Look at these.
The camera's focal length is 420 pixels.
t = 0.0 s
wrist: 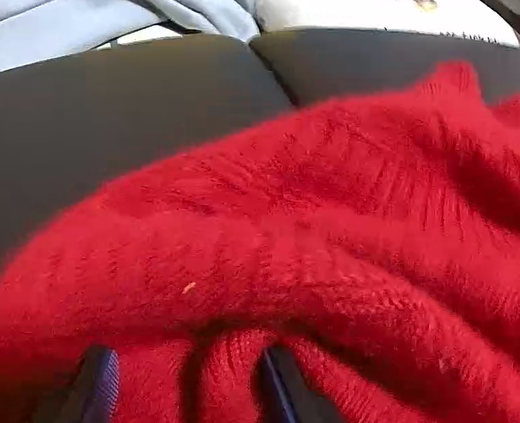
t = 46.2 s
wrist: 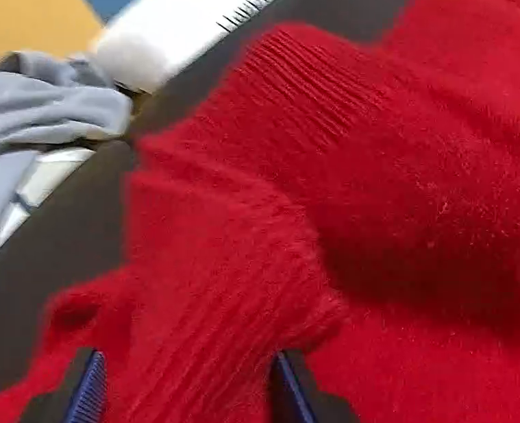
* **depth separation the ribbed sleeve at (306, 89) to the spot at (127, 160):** 136 mm
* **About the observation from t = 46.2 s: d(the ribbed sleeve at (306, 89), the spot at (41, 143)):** 468 mm
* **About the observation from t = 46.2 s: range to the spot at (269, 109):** 152 mm
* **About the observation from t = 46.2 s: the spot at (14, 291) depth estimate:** 246 mm
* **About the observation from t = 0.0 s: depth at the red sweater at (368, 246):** 132 mm
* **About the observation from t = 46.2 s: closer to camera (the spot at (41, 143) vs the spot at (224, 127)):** The spot at (224, 127)
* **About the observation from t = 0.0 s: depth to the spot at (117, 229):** 117 mm
